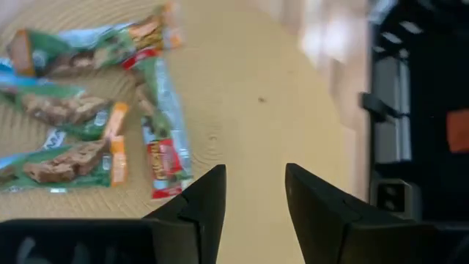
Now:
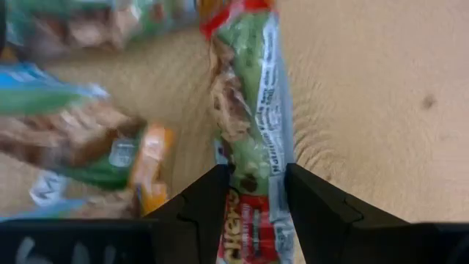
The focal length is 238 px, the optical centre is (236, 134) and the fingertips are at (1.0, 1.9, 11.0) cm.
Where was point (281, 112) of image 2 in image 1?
[171, 103]
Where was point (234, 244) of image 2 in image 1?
[159, 169]
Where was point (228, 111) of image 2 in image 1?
[146, 102]
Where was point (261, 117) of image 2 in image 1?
[161, 105]
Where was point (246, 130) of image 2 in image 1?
[156, 110]
